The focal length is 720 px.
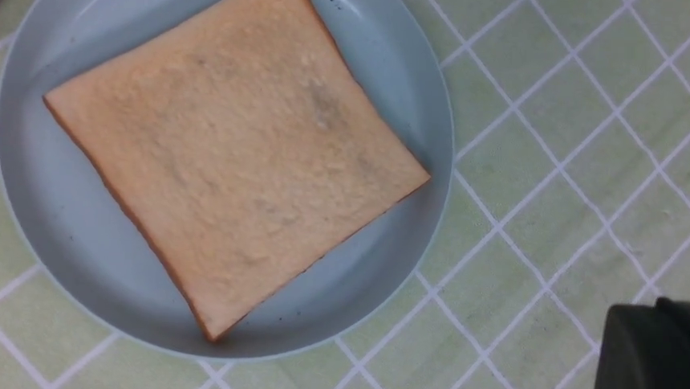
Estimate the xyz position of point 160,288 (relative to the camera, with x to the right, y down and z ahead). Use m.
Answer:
(-0.076, 0.039, 0.302)

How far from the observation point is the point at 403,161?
0.327 m

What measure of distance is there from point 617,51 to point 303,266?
0.222 m

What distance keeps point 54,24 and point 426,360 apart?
8.49 inches

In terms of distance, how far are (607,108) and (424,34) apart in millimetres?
121

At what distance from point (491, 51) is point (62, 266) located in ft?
0.749

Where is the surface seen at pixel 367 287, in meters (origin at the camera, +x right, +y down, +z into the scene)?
(0.010, 0.041, 0.323)

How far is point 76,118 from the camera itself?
0.288 metres

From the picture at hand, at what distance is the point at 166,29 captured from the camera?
1.037 ft

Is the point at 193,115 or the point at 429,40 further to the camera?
the point at 429,40

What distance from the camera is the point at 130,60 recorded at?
29.7 cm

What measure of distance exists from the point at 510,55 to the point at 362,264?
13.9 centimetres

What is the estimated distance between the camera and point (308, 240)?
30.8 cm

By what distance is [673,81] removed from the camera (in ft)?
1.335

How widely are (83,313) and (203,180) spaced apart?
0.228ft

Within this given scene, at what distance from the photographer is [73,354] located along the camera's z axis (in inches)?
11.38

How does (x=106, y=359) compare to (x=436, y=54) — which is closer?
(x=106, y=359)

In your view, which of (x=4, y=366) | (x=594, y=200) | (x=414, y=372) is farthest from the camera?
(x=594, y=200)

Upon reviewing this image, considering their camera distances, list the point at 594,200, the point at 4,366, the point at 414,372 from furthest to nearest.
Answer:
the point at 594,200 → the point at 414,372 → the point at 4,366

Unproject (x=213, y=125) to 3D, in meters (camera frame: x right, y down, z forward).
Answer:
(-0.055, -0.029, 0.304)

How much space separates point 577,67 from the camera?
0.388 m

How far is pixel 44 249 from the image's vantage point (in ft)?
0.921

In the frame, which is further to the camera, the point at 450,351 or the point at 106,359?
the point at 450,351
